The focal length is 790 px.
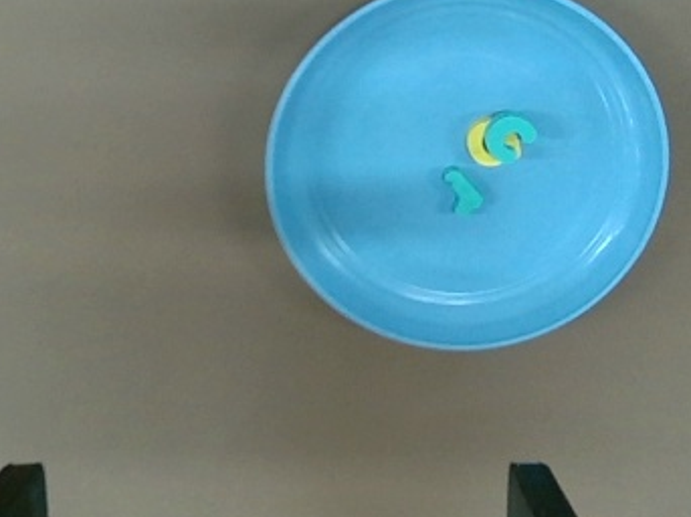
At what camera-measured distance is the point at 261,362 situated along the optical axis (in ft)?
1.532

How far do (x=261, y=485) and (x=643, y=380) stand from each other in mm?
240

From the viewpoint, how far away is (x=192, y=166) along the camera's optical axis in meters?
0.416

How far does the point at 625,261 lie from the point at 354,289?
14.1 centimetres

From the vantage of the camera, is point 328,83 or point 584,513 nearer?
point 328,83

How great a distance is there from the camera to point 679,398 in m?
0.467

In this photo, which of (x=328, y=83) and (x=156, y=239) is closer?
(x=328, y=83)

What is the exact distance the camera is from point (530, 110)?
0.391m

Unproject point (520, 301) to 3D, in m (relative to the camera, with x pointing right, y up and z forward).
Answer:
(0.094, -0.023, 0.430)

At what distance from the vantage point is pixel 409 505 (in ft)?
1.671

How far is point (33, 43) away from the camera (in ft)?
1.275

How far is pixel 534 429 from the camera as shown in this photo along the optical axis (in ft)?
1.576

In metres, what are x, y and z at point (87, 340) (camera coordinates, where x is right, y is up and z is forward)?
(-0.152, -0.048, 0.466)

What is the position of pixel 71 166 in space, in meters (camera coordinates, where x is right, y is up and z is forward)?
(-0.148, 0.050, 0.418)

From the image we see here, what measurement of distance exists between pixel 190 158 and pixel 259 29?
0.260 ft

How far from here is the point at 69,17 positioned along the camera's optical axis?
1.254 feet

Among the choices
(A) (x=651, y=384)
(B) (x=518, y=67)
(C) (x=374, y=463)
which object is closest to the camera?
(B) (x=518, y=67)

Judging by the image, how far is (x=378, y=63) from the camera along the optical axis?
383 mm

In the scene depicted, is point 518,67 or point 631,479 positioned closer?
point 518,67

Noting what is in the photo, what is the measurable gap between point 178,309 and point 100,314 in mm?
47

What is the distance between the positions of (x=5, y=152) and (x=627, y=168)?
12.89 inches

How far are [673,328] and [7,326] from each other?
385 millimetres

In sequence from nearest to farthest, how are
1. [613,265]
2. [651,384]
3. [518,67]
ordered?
[518,67] → [613,265] → [651,384]
